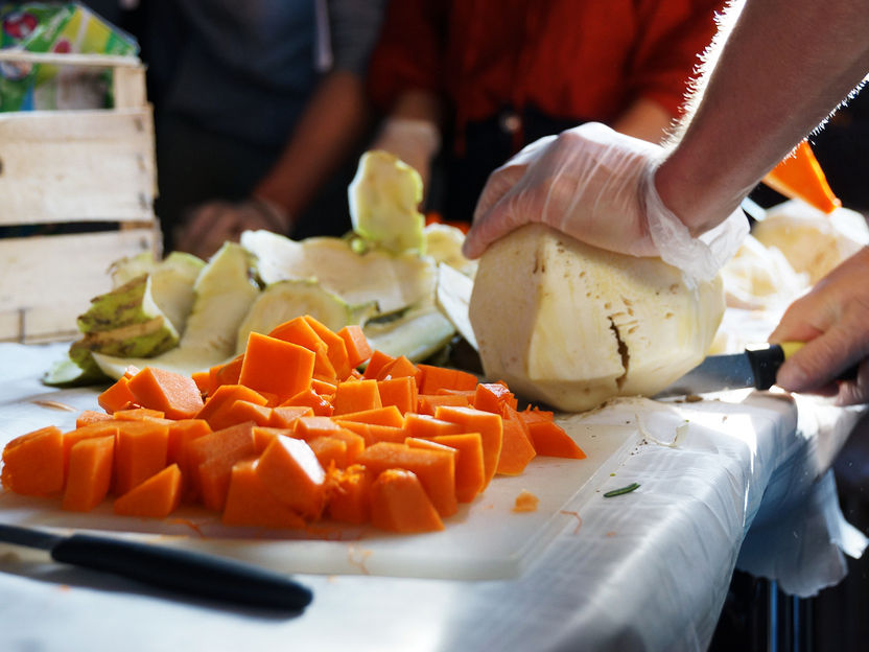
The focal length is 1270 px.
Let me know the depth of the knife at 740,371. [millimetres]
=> 868 millimetres
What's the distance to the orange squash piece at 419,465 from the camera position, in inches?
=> 25.6 inches
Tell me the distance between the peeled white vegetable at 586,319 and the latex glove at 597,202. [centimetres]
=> 7.5 centimetres
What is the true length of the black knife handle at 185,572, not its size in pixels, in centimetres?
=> 12.0 centimetres
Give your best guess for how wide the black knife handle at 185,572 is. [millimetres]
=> 19 millimetres
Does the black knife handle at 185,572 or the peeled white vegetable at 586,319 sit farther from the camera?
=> The peeled white vegetable
